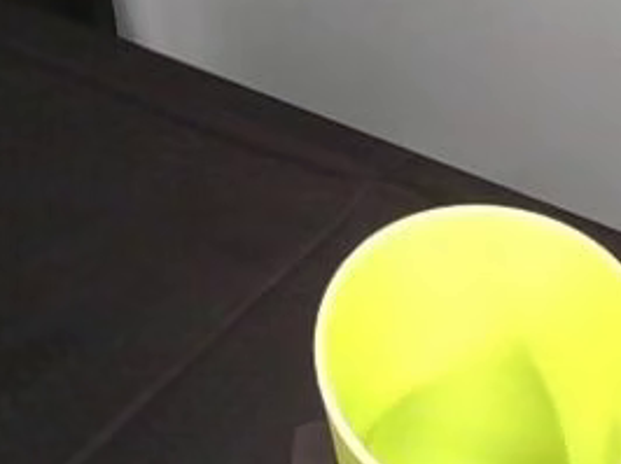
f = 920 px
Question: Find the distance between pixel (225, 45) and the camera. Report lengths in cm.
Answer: Pixel (225, 45) sits about 99 cm away.

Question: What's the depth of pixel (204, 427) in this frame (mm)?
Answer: 377 mm from the camera.

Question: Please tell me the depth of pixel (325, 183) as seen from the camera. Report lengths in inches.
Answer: 20 in from the camera.

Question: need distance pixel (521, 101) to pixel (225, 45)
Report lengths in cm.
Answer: approx 36 cm

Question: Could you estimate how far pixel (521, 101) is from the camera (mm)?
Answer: About 774 mm from the camera.

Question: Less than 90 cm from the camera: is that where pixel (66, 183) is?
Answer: Yep

